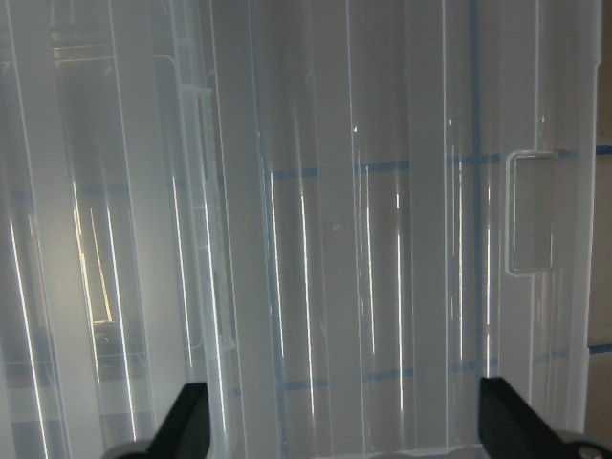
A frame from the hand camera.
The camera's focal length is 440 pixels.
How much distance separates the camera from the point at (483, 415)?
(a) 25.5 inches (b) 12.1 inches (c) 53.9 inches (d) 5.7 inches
d
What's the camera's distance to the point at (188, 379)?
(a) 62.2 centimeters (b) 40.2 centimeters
b
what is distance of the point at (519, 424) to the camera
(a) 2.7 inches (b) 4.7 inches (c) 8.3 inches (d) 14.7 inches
b
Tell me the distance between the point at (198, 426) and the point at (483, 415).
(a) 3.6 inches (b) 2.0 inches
a
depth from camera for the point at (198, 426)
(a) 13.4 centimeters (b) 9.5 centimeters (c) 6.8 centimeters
a
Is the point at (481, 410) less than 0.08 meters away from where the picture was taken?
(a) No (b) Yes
a
